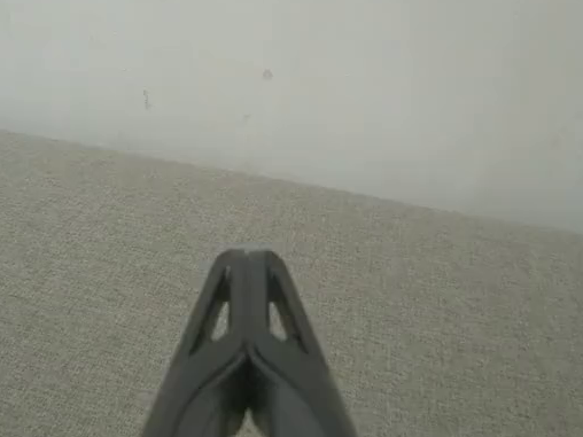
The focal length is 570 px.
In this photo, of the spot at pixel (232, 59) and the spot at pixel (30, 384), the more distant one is the spot at pixel (232, 59).
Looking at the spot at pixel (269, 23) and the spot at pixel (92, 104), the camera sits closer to the spot at pixel (269, 23).
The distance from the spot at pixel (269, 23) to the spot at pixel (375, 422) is 36cm.
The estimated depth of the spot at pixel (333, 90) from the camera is 53cm.
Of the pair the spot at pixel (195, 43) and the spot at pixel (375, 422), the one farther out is the spot at pixel (195, 43).
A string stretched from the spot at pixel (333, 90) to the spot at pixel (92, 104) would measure 26cm.
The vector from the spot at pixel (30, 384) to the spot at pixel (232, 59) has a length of 36cm.
